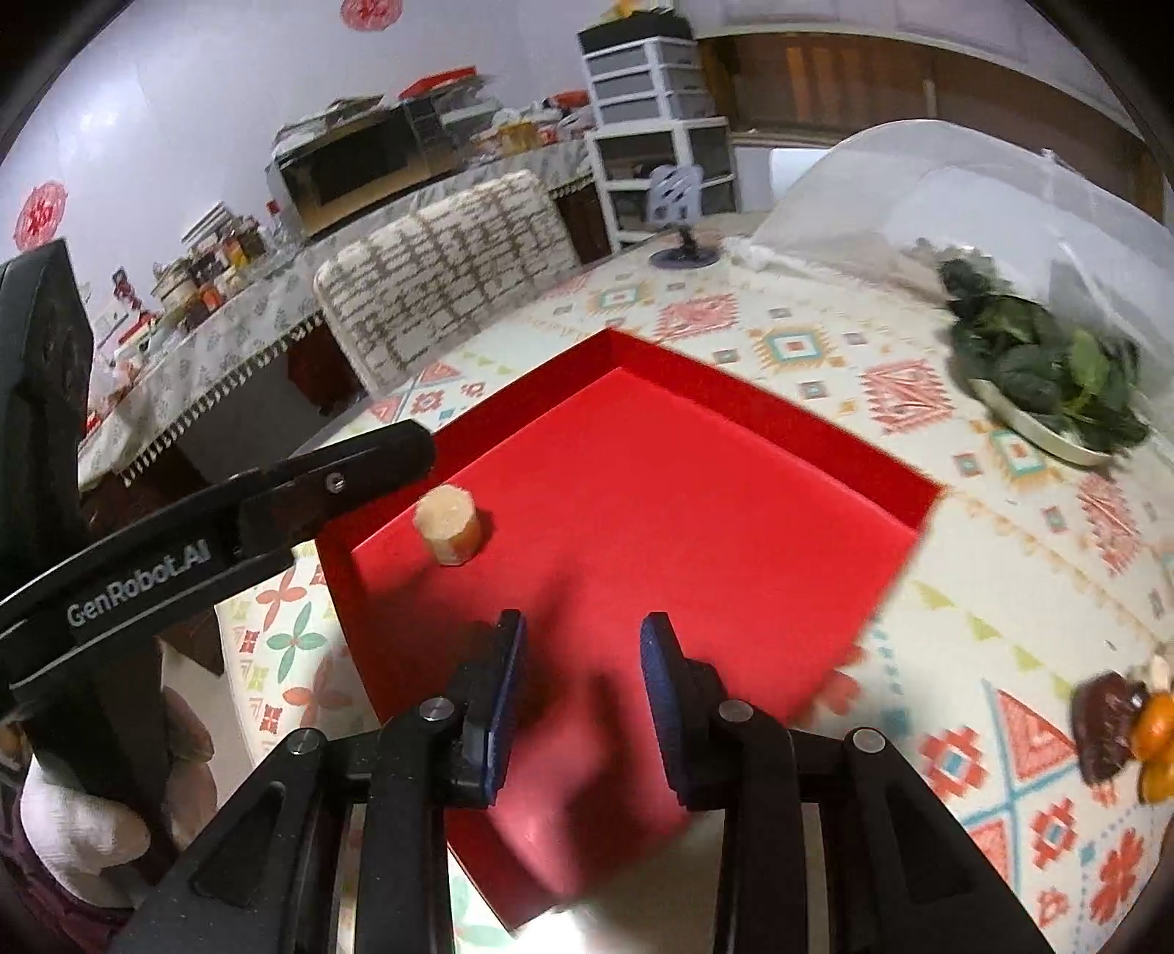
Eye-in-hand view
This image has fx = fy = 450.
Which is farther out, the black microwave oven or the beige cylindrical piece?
black microwave oven
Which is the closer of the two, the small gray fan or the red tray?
red tray
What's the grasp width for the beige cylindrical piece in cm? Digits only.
3.0
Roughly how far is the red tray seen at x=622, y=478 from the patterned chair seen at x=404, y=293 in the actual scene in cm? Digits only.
48.0
